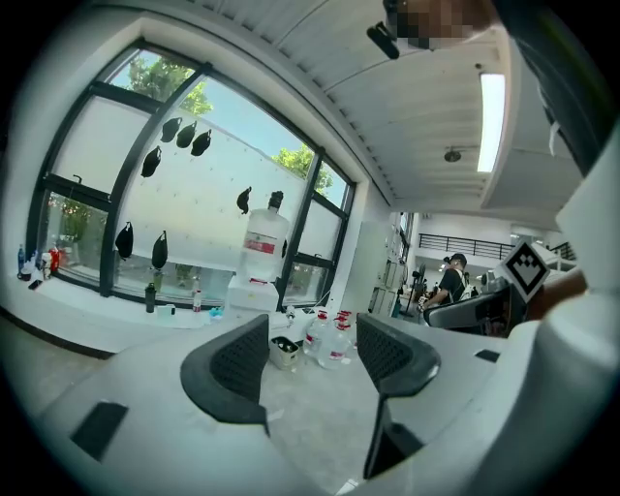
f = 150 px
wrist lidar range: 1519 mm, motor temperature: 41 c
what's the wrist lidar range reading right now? the wrist lidar range reads 1519 mm.
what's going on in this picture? it's a fisheye view of a bright indoor space with a dark two-jawed gripper in front, big windows with dark objects hanging by them, some water bottles, and a person in the background.
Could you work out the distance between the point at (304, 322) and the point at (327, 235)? Approx. 124 centimetres
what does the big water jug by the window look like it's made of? it looks like it's made of clear plastic.
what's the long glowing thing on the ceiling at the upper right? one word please light
